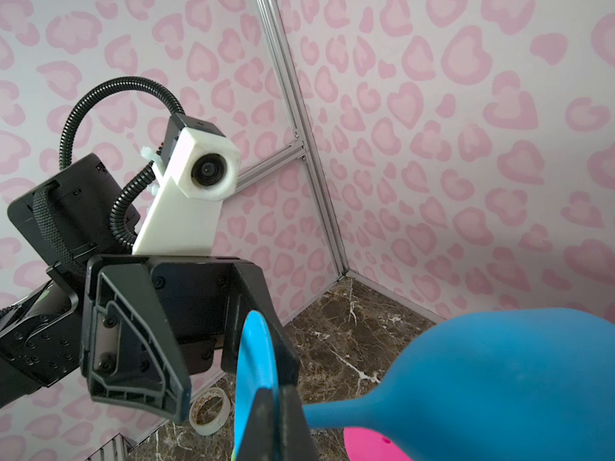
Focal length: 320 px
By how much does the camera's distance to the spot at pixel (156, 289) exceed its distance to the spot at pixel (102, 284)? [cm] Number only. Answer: 2.8
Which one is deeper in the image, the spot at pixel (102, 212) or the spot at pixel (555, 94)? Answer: spot at pixel (555, 94)
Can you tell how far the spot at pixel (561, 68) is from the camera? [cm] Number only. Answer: 40.4
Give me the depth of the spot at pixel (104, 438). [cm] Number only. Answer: 70.9
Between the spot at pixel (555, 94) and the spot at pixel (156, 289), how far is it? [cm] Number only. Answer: 49.5
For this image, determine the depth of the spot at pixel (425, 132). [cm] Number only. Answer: 57.8
